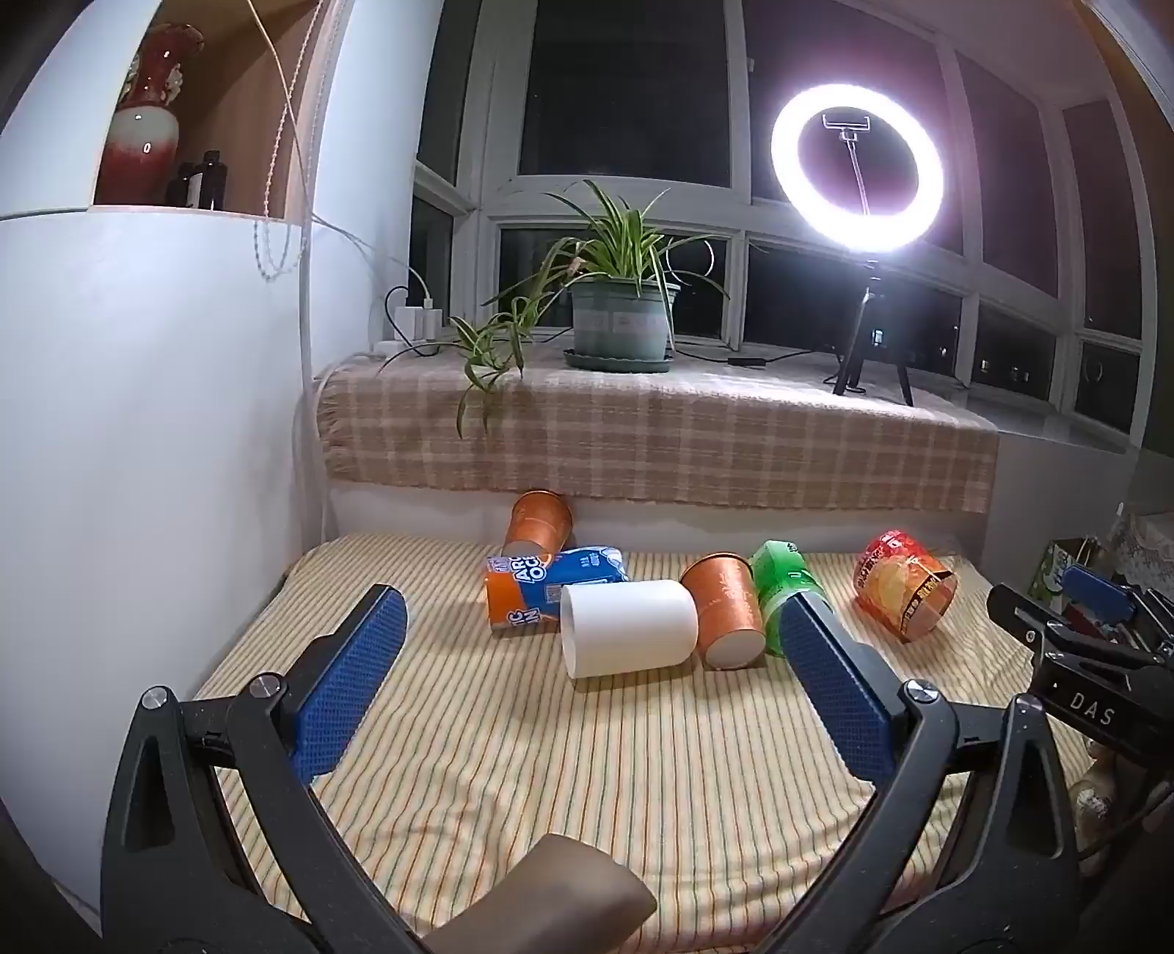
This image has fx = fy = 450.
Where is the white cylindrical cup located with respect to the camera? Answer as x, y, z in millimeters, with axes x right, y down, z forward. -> 20, 114, 299
